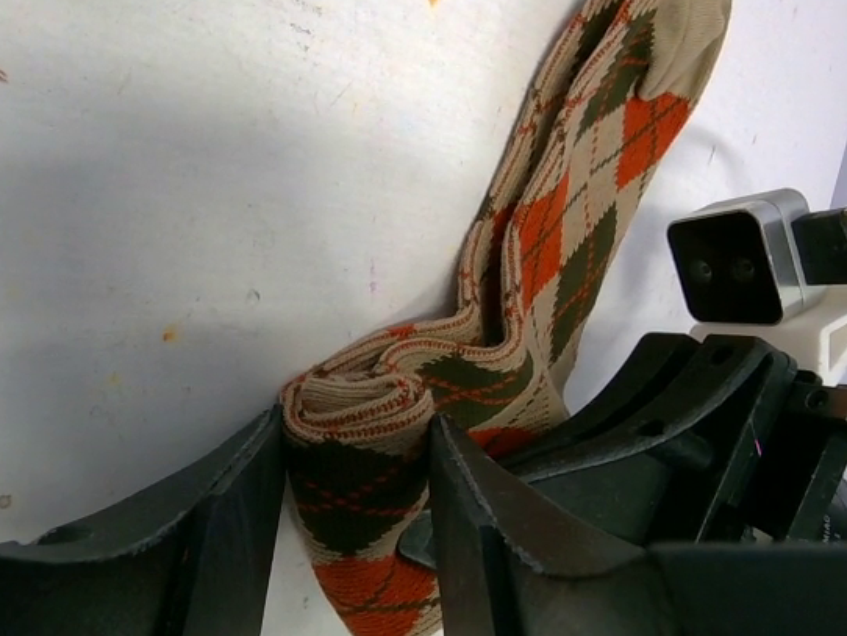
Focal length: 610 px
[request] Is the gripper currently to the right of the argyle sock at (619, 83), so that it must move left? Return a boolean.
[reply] False
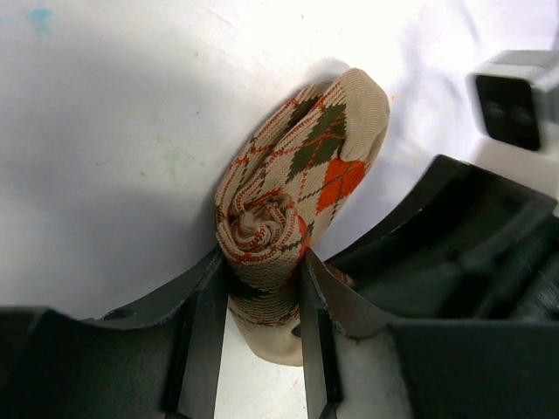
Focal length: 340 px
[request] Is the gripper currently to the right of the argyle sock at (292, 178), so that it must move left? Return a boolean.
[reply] False
